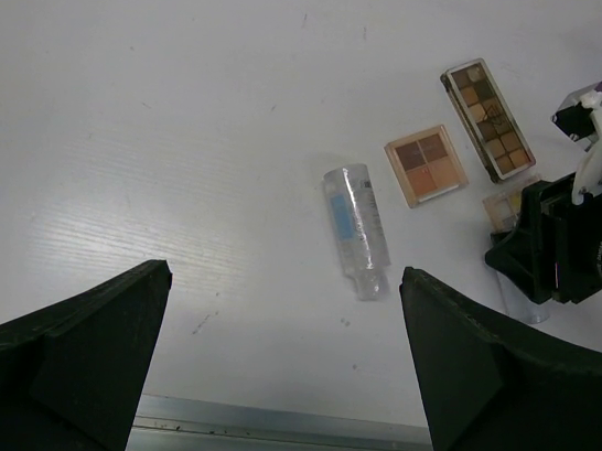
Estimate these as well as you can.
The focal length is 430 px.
Question: Need the farther of the spot at pixel (237, 165) and the spot at pixel (561, 201) from the camera.
Options: the spot at pixel (561, 201) | the spot at pixel (237, 165)
Answer: the spot at pixel (237, 165)

Question: Of the metal rail seen at (279, 447) and the spot at pixel (431, 3), which has the smaller depth?
Options: the spot at pixel (431, 3) | the metal rail seen at (279, 447)
Answer: the metal rail seen at (279, 447)

Question: Is the spot at pixel (445, 23) nearer to the point the photo was taken from than the blue label seen at (341, 213)?
Options: Yes | No
Answer: No

Question: How far is the spot at pixel (18, 215) from me, looking through this camera?
Options: 63.0 centimetres | 112.3 centimetres | 200.0 centimetres | 35.4 centimetres
Answer: 35.4 centimetres

